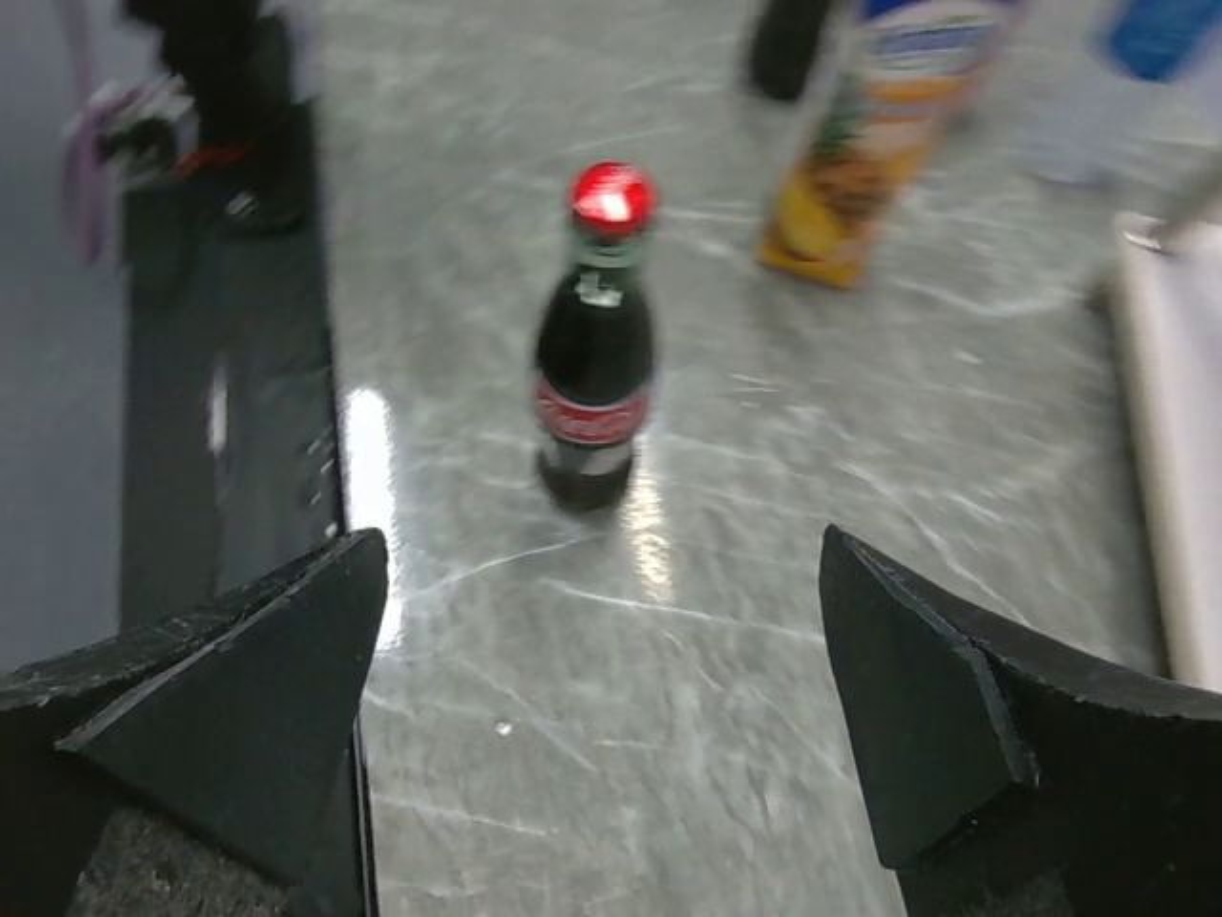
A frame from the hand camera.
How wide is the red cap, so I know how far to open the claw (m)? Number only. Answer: 0.027
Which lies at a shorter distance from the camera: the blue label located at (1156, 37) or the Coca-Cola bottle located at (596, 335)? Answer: Coca-Cola bottle
